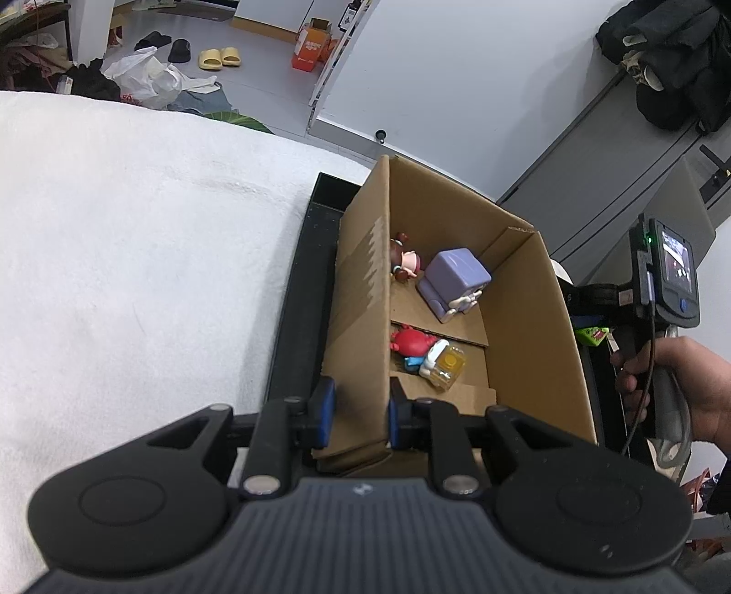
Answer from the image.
Distance of point (112, 177) from the lens? Use a full sentence.
Point (112, 177) sits 22.4 cm from the camera.
Looking at this photo, is point (473, 50) or point (256, 110) farther from where the picture was taken? Use a full sentence.
Of point (473, 50) and point (256, 110), the one sitting further away is point (256, 110).
What depth would a depth sensor at the camera report for point (501, 347)? Use a full sentence.
Relative to the camera, point (501, 347) sits at a depth of 27.8 cm.
